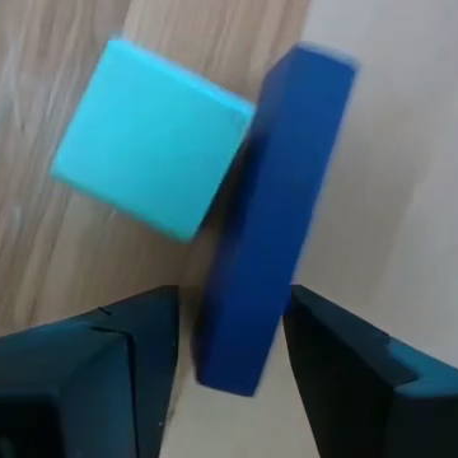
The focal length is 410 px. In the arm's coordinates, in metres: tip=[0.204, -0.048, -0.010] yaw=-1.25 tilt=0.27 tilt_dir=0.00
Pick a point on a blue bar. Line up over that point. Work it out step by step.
Blue bar: at (272, 293)
Spot straight below the gripper: (231, 305)
Error right in the image ~ 0.004 m
Error up in the image ~ 0.008 m
Image right, in the arm's axes = (cos(yaw), sin(yaw)) = (cos(-1.25), sin(-1.25)) = (0.315, -0.949)
Image up, in the arm's axes = (-sin(yaw), cos(yaw)) = (0.949, 0.315)
Move = error right * image right + error up * image up = 0.004 * (0.315, -0.949) + 0.008 * (0.949, 0.315) = (0.009, -0.001) m
Goal = tip + move = (0.204, -0.048) + (0.009, -0.001) = (0.213, -0.049) m
Distance to move = sqrt(0.009**2 + (-0.001)**2) = 0.009 m
Already lined up (within 0.02 m)? 0.009 < 0.02, so yes
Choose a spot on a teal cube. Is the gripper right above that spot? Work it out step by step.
Teal cube: at (152, 140)
Spot straight below the gripper: (231, 305)
Error right in the image ~ -0.021 m
Error up in the image ~ 0.040 m
Image right, in the arm's axes = (cos(yaw), sin(yaw)) = (cos(-1.25), sin(-1.25)) = (0.315, -0.949)
Image up, in the arm's axes = (-sin(yaw), cos(yaw)) = (0.949, 0.315)
Move = error right * image right + error up * image up = -0.021 * (0.315, -0.949) + 0.040 * (0.949, 0.315) = (0.031, 0.033) m
Goal = tip + move = (0.204, -0.048) + (0.031, 0.033) = (0.235, -0.015) m
Distance to move = sqrt(0.031**2 + 0.033**2) = 0.045 m
Lined up (within 0.02 m)? 0.045 >= 0.02, so no
